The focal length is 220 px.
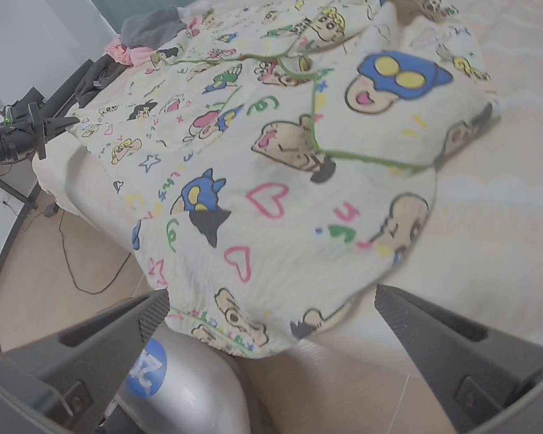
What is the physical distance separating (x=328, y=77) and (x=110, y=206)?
0.245 metres

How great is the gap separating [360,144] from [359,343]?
9.9 cm

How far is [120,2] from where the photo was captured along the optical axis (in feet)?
4.156

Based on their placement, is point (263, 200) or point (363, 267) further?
point (263, 200)

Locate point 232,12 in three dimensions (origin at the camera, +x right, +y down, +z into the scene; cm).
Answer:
(-8.7, -45.9, 37.1)

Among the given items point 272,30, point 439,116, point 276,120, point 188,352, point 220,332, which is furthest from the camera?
point 188,352

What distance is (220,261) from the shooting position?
0.419 feet

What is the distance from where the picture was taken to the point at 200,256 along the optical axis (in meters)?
0.136

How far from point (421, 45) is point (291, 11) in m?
0.240

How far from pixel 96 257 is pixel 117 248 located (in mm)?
151

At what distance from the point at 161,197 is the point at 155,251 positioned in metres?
0.041

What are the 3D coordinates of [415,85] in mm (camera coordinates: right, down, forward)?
(73, -63, 87)

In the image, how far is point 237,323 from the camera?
0.145 m

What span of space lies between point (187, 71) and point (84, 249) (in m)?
1.116

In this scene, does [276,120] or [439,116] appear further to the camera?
[276,120]

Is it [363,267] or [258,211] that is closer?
[363,267]

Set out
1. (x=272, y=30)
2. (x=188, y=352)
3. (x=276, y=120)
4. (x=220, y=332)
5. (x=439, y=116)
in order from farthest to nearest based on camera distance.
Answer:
(x=188, y=352) → (x=272, y=30) → (x=220, y=332) → (x=276, y=120) → (x=439, y=116)

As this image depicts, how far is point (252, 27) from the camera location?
286 mm

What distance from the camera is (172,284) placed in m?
0.155

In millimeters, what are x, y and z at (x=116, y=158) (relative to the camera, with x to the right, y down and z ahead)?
(-174, -60, 210)

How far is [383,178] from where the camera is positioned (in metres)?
0.097

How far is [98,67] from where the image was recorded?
0.531 meters

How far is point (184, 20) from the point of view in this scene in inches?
18.30
